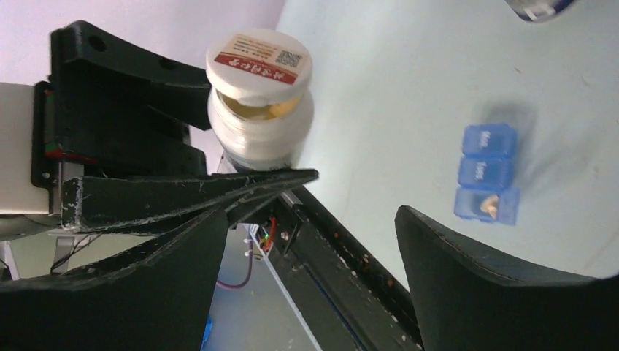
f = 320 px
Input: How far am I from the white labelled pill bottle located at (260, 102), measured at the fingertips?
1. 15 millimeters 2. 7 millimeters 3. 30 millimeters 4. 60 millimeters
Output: 4
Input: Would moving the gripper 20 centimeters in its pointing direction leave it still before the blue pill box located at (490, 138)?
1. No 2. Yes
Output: 1
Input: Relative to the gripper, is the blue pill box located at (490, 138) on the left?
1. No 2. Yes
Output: 1
